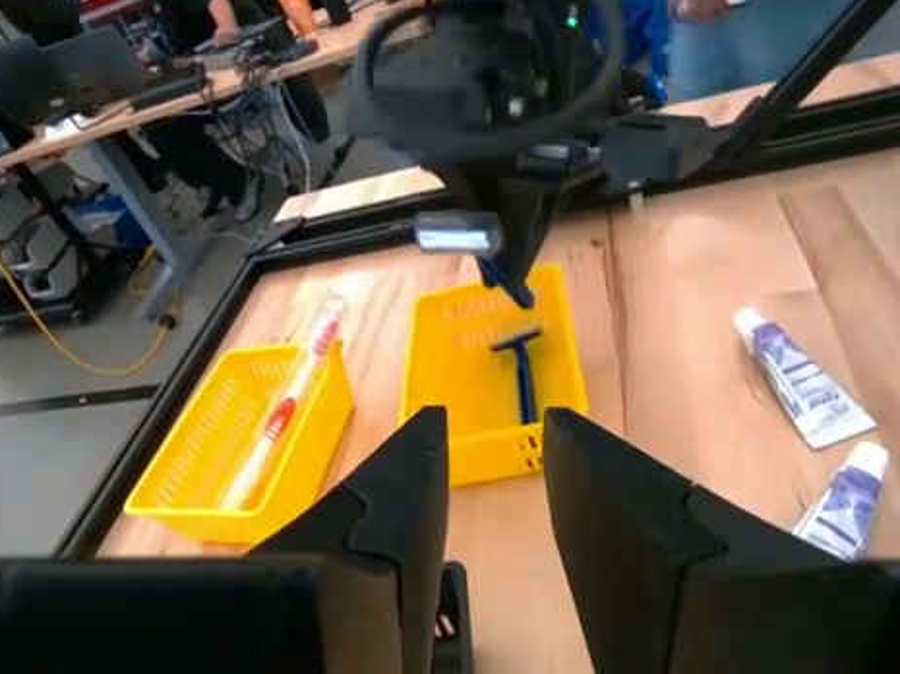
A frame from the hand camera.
**Is the white-and-purple mini tube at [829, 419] closest to the left or right edge of the photo?
[a] right [b] left**
[a]

**Pulling the white cap at [868, 458] toward the side edge of the photo it's closest to: left or right?
[a] left [b] right**
[b]

